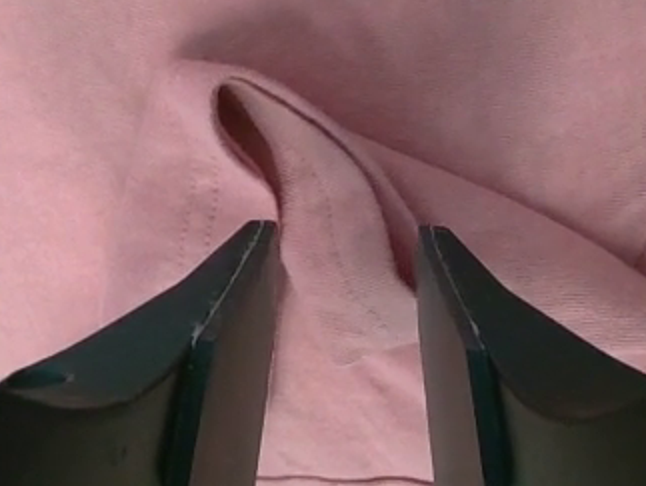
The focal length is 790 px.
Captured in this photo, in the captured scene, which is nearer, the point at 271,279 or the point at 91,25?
the point at 271,279

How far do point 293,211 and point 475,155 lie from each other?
1.83 inches

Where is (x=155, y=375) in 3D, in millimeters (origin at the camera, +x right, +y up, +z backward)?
(-16, -12, -78)

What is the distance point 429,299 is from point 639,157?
60 mm

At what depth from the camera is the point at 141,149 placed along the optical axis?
19.5 centimetres

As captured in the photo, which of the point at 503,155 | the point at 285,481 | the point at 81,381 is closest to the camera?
the point at 81,381

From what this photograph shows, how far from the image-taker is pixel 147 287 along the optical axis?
21.7 centimetres

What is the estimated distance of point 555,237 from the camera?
0.172 m

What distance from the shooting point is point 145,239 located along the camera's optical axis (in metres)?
0.210

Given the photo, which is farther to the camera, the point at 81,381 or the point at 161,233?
the point at 161,233

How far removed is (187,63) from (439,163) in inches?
2.45

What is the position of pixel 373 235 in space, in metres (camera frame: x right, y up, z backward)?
(0.012, 0.002, -0.187)

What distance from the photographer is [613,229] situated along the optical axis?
0.169 m

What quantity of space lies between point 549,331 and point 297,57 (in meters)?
0.099

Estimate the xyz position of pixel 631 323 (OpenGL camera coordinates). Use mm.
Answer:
(69, -18, -174)

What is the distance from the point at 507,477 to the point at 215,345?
36 mm

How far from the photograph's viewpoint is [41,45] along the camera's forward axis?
19.3 centimetres

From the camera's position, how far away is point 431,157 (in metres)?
0.174

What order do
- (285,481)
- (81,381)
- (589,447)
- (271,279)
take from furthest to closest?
(285,481)
(271,279)
(81,381)
(589,447)

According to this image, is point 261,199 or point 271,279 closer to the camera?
point 271,279

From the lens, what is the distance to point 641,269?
0.561 ft

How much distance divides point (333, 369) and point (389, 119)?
0.075 m

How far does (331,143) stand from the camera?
0.176 metres
